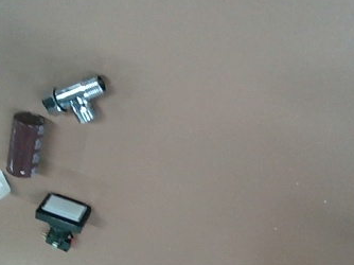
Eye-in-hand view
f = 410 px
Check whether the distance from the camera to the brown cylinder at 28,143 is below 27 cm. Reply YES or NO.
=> NO
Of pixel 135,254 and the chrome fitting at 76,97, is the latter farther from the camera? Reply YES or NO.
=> NO
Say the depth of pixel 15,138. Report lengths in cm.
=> 40.8
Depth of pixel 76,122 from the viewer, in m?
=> 0.421
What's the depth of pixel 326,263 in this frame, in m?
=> 0.435
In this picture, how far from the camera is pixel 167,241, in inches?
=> 17.9
